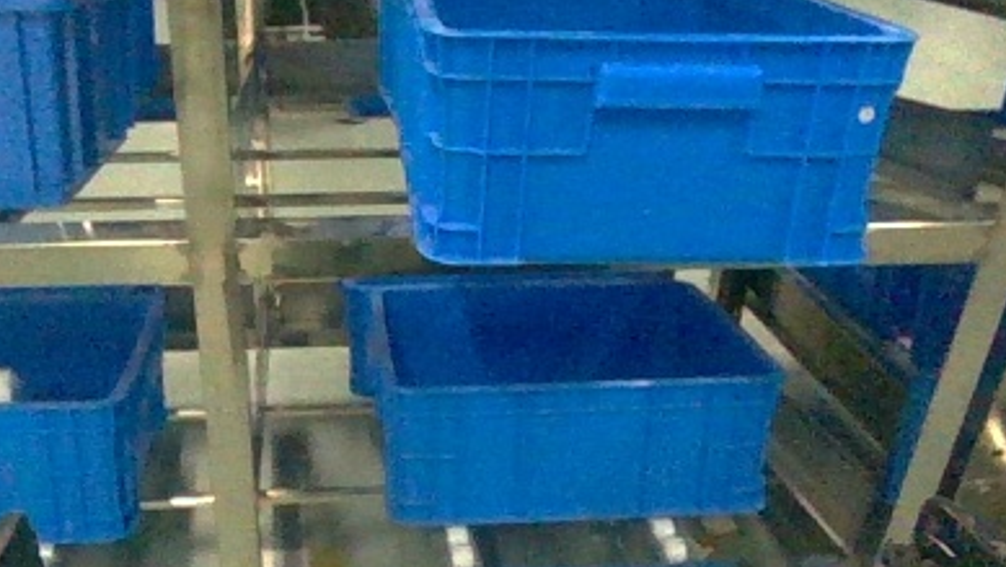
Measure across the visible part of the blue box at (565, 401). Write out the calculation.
Physical size ≈ 41.8 cm
Opposite edges: (378, 401), (777, 401)
Apparent size = 777 - 378 = 399 px
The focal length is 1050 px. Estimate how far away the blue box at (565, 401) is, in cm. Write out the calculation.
Depth = focal length × physical size / apparent size = 1050 × 41.8 / 399 = 110.0 cm
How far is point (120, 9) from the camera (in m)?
1.02
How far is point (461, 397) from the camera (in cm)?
107.0
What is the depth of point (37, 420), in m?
1.04
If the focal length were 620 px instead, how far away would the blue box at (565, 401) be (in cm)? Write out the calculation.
Depth = focal length × physical size / apparent size = 620 × 41.8 / 399 = 65.0 cm
